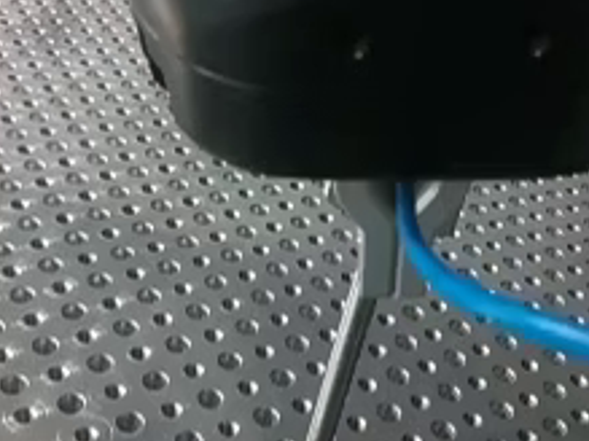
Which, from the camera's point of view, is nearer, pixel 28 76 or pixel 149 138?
pixel 149 138

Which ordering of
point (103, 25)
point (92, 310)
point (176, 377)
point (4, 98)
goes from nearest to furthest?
point (176, 377) → point (92, 310) → point (4, 98) → point (103, 25)

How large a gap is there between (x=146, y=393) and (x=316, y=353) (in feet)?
0.217

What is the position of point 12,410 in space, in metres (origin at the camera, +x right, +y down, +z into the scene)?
(-0.089, 0.060, 0.260)

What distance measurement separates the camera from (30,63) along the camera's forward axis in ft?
1.508

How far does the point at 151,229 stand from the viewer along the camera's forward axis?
1.159ft

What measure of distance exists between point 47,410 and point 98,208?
0.380 ft

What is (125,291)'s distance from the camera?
31.6cm

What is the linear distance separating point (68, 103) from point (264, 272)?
15.9cm

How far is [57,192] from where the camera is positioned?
0.362 meters

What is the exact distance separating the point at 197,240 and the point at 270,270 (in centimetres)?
3.4

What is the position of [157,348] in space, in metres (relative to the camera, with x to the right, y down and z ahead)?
(-0.049, 0.046, 0.293)

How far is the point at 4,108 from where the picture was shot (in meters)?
0.415

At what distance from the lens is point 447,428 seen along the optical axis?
0.288 meters

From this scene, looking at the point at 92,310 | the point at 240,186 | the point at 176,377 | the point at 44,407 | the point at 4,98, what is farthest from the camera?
the point at 4,98

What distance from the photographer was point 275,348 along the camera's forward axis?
0.304 metres

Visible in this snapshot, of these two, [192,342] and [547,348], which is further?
[547,348]

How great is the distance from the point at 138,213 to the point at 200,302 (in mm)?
63

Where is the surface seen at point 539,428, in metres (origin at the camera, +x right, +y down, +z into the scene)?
(0.089, 0.076, 0.293)

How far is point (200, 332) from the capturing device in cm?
30.4

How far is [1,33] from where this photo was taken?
483 mm

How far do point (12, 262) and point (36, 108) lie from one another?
124 mm

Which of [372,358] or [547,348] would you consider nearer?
[372,358]
